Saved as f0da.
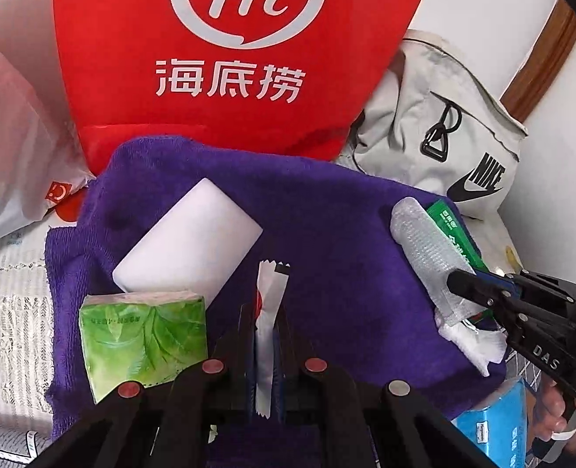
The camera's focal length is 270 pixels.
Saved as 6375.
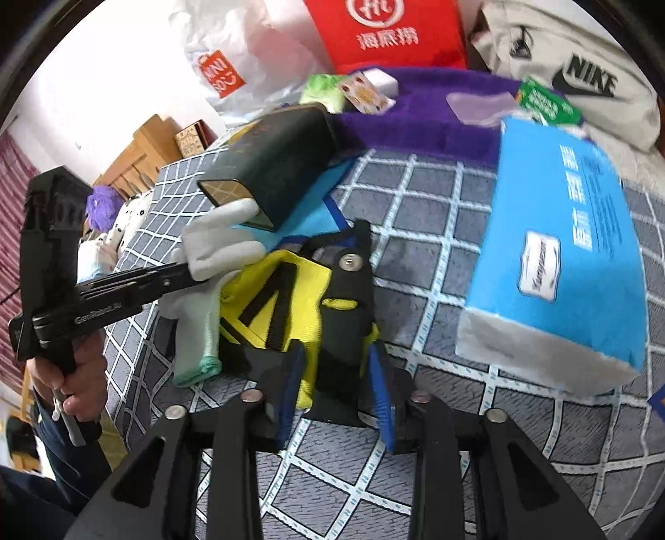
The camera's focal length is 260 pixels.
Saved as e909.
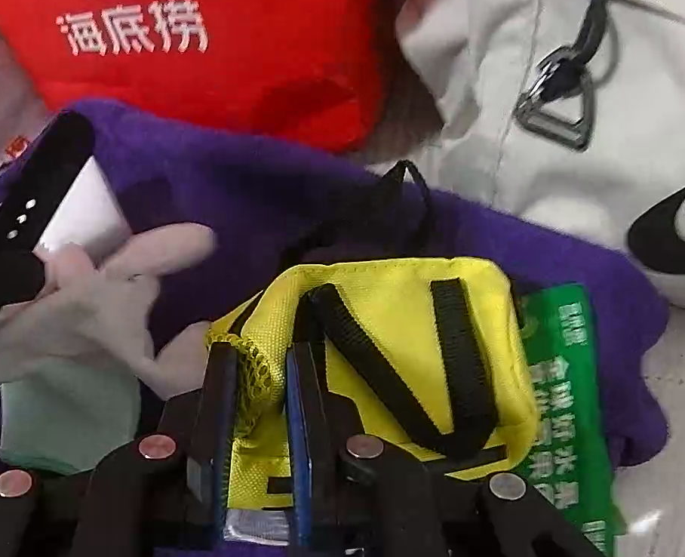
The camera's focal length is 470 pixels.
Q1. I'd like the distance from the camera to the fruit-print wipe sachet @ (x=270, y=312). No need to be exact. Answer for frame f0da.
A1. 11 cm.

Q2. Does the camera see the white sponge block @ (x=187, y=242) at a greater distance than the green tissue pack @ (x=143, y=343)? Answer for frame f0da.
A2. Yes.

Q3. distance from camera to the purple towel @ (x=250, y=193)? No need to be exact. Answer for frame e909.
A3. 23 cm.

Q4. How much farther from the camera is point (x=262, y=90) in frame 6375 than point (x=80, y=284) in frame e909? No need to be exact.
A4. 19 cm.

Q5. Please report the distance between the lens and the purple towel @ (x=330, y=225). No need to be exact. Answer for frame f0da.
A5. 22 cm.

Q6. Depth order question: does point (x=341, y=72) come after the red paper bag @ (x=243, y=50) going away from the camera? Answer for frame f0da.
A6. Yes.

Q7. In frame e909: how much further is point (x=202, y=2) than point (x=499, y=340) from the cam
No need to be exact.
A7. 3 cm.

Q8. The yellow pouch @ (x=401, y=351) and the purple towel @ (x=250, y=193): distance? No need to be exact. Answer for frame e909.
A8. 12 cm.

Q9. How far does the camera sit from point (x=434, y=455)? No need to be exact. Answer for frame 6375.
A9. 5 cm.

